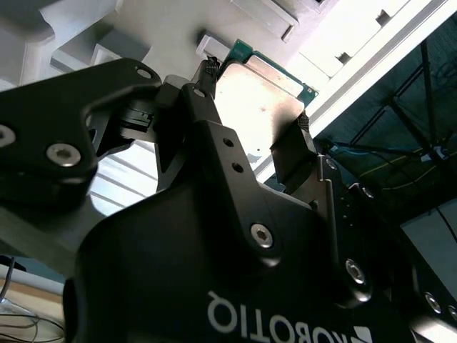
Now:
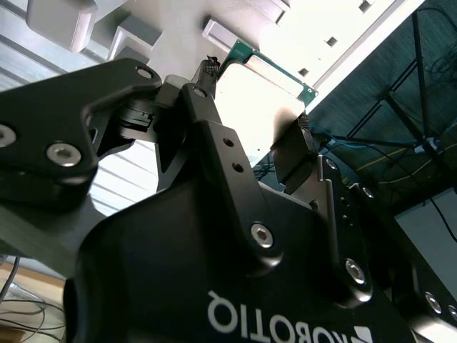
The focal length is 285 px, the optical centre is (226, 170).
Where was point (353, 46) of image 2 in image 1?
[368, 63]
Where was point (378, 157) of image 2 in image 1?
[381, 163]
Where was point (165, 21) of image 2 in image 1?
[153, 36]
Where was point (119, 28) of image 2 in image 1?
[98, 45]
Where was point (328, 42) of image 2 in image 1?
[339, 58]
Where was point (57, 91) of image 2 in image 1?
on the gripper
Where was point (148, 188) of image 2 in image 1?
hidden
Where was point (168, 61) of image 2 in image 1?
hidden
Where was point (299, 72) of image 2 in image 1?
hidden
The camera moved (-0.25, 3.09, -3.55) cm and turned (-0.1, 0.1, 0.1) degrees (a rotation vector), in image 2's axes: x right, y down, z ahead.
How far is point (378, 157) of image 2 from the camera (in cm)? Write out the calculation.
In image 1: (381, 163)
Lens distortion: small
Without the rotation = (381, 163) rotated by (0.1, -0.1, -0.1) degrees = (380, 162)
Parallax in y = 162 - 157 = 5 px, too small to triangulate
Estimated depth: about 153.7 cm
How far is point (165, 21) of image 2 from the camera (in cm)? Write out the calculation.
In image 1: (153, 36)
Lens distortion: small
Without the rotation = (153, 36) rotated by (0.1, -0.1, -0.1) degrees = (152, 35)
Parallax in y = 35 - 21 = 14 px
Pixels from centre = 35 - 170 = -135 px
Depth = (focal length * move down - pixels from centre * move ahead) / parallax = (285 * 3.09 - (-135) * (-3.55)) / 14 = (880.65 - 479.25) / 14 = 401.4 / 14 = 28.7 cm
